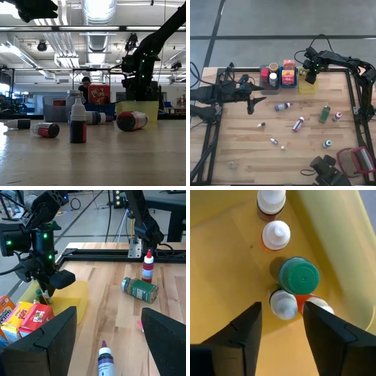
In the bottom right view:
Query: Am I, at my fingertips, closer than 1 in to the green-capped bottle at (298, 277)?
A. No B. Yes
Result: A
